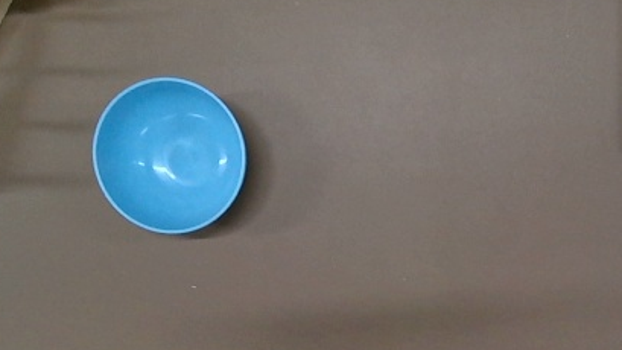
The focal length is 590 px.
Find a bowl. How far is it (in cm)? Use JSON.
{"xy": [169, 145], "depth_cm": 54.5}
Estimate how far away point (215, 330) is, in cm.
57.7
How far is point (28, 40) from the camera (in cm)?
54.9
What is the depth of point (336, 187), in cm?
55.9
